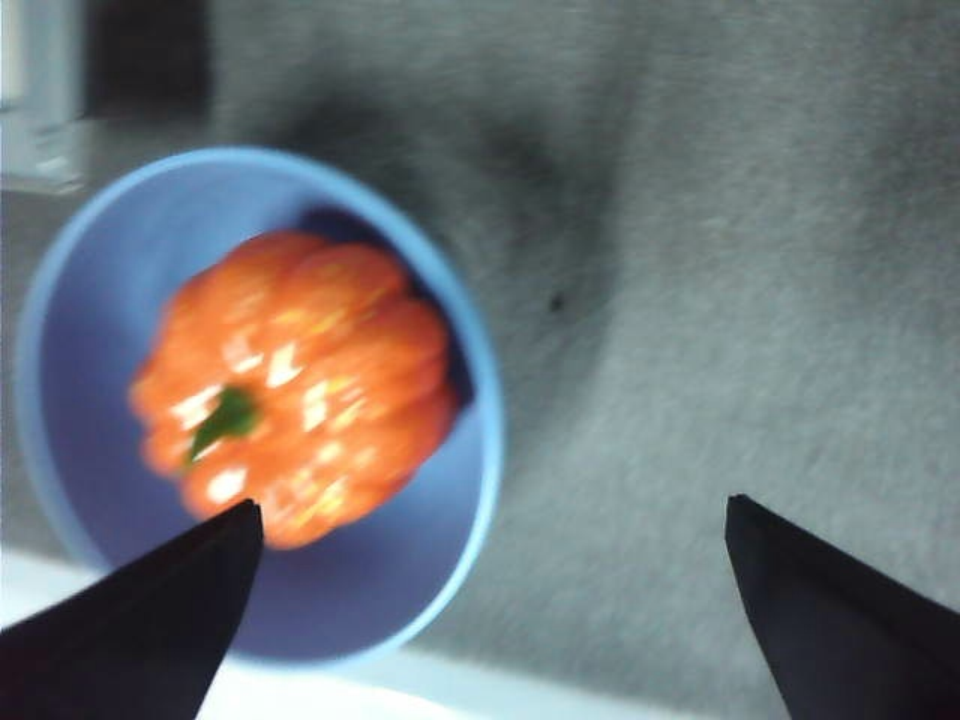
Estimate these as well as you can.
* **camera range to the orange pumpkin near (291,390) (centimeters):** 16.4
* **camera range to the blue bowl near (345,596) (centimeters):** 19.5
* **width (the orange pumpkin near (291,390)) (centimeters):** 7.8
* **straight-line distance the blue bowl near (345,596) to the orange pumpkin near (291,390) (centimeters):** 6.8
